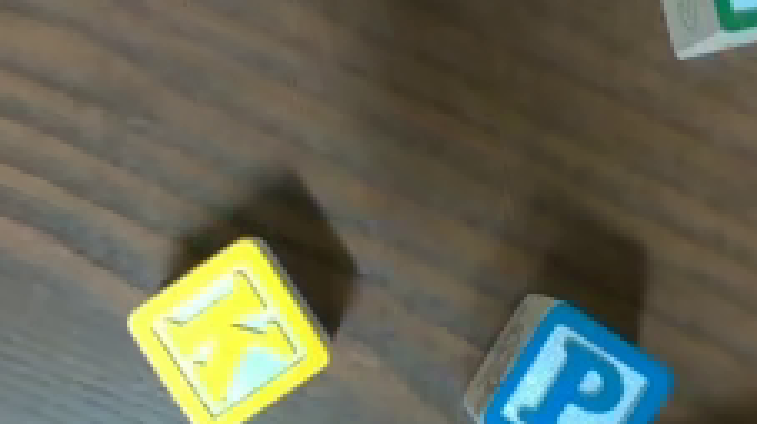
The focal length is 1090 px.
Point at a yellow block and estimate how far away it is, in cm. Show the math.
Position in the image: (228, 332)
Opposite edges: (187, 272), (274, 403)
Apparent span = sqrt((274 - 187)^2 + (403 - 272)^2) = 157 px
Real span: about 3.1 cm
Distance = focal length * real span / apparent span = 1090 * 3.1 / 157 = 21.5 cm
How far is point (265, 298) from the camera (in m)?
0.214
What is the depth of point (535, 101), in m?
0.247
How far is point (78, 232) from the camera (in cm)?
24.1
